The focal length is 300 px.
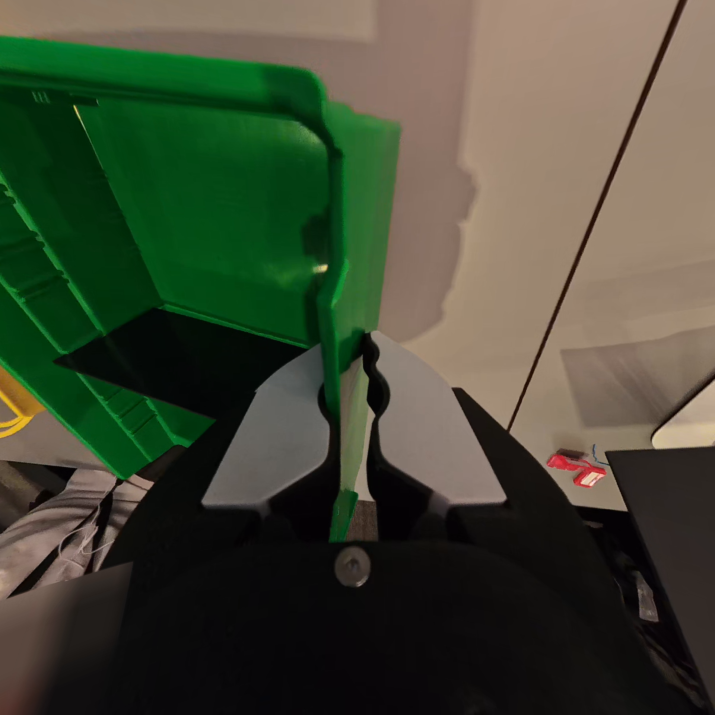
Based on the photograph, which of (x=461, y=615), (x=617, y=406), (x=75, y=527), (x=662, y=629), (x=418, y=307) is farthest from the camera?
(x=662, y=629)

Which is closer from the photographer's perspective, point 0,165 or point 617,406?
point 0,165

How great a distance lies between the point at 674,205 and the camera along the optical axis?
0.21 metres

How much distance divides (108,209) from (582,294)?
0.35 meters

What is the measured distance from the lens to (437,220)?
0.21 meters

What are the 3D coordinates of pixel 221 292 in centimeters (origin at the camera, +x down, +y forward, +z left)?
(-4.5, 20.6, 9.4)

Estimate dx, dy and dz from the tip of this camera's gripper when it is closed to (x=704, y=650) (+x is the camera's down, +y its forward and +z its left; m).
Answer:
(0.157, 0.009, -0.180)

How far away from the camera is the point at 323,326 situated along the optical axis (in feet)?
0.27

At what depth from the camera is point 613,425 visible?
0.33m

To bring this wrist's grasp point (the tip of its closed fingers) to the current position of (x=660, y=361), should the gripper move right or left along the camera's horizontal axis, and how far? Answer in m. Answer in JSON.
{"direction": "right", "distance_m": 0.285}

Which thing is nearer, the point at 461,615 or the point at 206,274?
the point at 461,615

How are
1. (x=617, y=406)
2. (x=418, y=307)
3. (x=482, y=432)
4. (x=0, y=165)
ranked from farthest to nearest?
(x=617, y=406) > (x=418, y=307) > (x=0, y=165) > (x=482, y=432)

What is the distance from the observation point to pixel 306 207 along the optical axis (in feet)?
0.50

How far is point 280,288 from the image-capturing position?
189 millimetres

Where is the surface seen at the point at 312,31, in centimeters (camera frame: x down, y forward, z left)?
(-17.7, 16.3, 2.5)

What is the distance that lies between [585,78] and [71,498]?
2.808 feet

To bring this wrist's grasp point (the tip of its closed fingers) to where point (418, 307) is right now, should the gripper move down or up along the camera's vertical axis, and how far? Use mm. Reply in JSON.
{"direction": "up", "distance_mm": 35}

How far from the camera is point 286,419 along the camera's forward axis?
8.5 centimetres

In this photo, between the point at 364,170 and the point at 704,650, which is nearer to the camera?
the point at 364,170

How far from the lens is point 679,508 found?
0.18m

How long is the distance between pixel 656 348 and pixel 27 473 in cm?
118.5

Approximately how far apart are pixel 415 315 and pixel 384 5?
0.585 ft

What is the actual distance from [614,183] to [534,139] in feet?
0.23

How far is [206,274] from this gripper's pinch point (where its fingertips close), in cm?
12.4

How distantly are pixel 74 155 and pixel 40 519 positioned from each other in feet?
2.03

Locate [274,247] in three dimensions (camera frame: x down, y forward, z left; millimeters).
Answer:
(-63, 173, 48)

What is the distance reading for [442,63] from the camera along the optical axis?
16.4 cm
